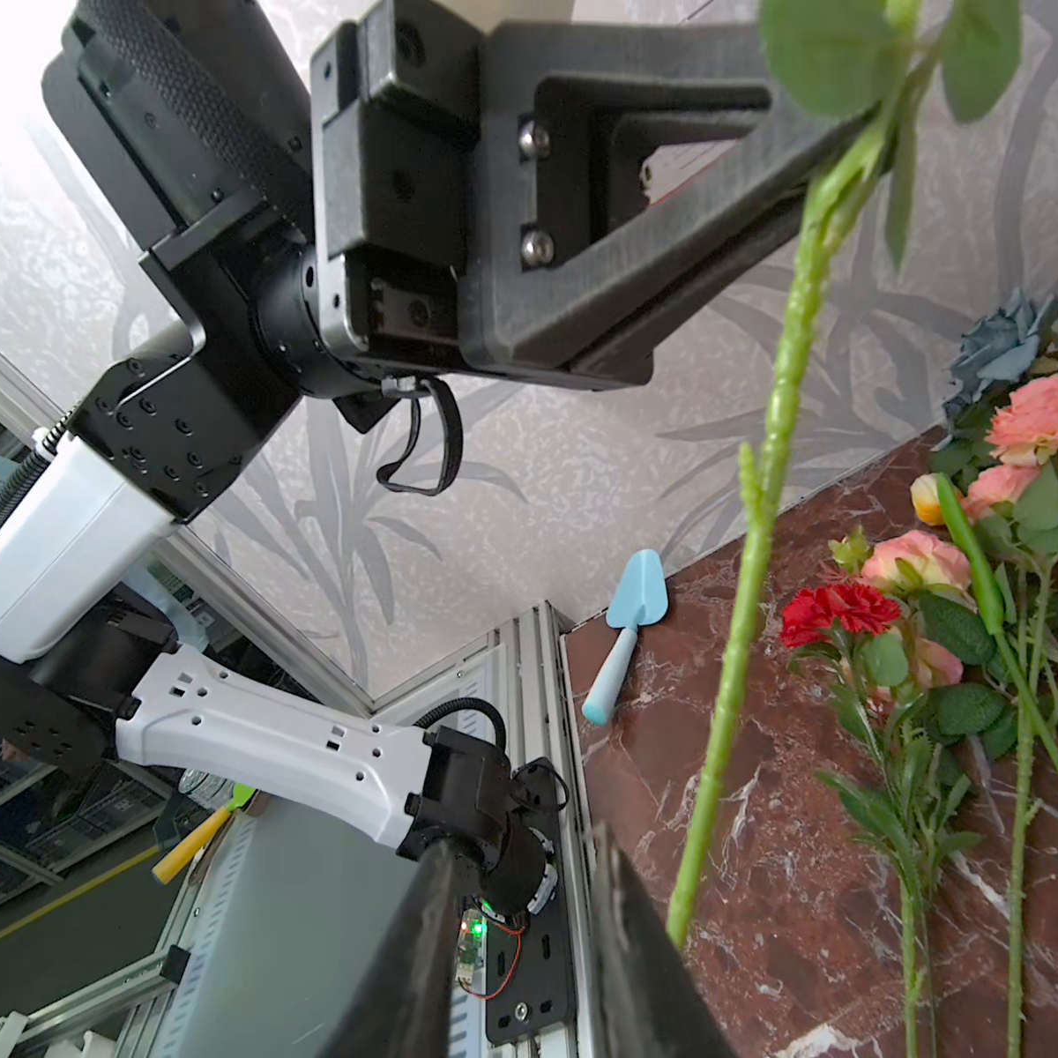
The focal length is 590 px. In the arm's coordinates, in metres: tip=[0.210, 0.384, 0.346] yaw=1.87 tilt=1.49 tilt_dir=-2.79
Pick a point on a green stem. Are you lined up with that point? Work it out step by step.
Green stem: at (840, 189)
Going straight down, the gripper lands: below the picture
Error right in the picture ≈ 0.092 m
Error up in the picture ≈ 0.061 m
Picture right, in the arm's axes = (cos(yaw), sin(yaw)) = (cos(1.87), sin(1.87)) = (-0.295, 0.956)
Picture up, in the arm's axes = (-sin(yaw), cos(yaw)) = (-0.956, -0.295)
Move = error right * picture right + error up * picture up = 0.092 * (-0.295, 0.956) + 0.061 * (-0.956, -0.295) = (-0.085, 0.070) m
Goal = tip + move = (0.210, 0.384) + (-0.085, 0.070) = (0.125, 0.454) m
Distance to move = sqrt((-0.085)^2 + 0.070^2) = 0.110 m
Lined up (within 0.02 m)? 0.110 >= 0.02, so no
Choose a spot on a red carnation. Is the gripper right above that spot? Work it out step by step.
Red carnation: at (852, 604)
Going straight down, the gripper lands: below the picture
Error right in the picture ≈ 0.095 m
Error up in the picture ≈ 0.253 m
Picture right, in the arm's axes = (cos(yaw), sin(yaw)) = (cos(1.87), sin(1.87)) = (-0.295, 0.956)
Picture up, in the arm's axes = (-sin(yaw), cos(yaw)) = (-0.956, -0.295)
Move = error right * picture right + error up * picture up = 0.095 * (-0.295, 0.956) + 0.253 * (-0.956, -0.295) = (-0.270, 0.016) m
Goal = tip + move = (0.210, 0.384) + (-0.270, 0.016) = (-0.060, 0.400) m
Distance to move = sqrt((-0.270)^2 + 0.016^2) = 0.270 m
Lined up (within 0.02 m)? 0.270 >= 0.02, so no
